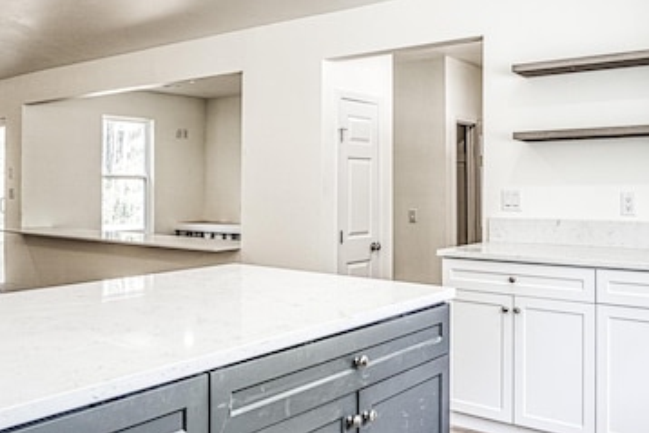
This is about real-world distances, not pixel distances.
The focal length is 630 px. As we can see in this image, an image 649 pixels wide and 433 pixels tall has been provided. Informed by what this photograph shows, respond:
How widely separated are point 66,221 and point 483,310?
6.29 m

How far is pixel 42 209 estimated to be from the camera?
7.84 meters

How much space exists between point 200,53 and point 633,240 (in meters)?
3.85

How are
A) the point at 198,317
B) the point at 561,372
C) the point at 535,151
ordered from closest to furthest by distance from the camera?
1. the point at 198,317
2. the point at 561,372
3. the point at 535,151

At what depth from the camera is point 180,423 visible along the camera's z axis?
4.27ft

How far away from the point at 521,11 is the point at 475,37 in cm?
32

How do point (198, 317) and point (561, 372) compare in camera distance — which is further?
point (561, 372)

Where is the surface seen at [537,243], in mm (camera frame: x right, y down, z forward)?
(1199, 150, 3467)

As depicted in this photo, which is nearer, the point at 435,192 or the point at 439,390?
the point at 439,390

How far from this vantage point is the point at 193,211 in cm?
932

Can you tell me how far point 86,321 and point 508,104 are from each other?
8.93 ft

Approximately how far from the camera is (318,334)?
61.9 inches

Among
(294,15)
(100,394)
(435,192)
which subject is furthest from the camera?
(435,192)

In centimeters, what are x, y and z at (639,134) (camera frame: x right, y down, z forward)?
(159, -41, 304)

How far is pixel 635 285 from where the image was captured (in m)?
2.72

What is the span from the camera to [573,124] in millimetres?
3351

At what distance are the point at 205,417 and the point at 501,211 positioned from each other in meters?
2.65

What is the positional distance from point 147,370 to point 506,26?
3.05 meters

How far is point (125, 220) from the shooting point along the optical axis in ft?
28.4

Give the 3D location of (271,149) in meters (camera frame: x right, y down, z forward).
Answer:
(-0.41, -0.53, 4.91)

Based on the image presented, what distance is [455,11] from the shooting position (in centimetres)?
377

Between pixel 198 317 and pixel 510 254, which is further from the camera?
pixel 510 254

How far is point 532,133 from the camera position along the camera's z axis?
335cm
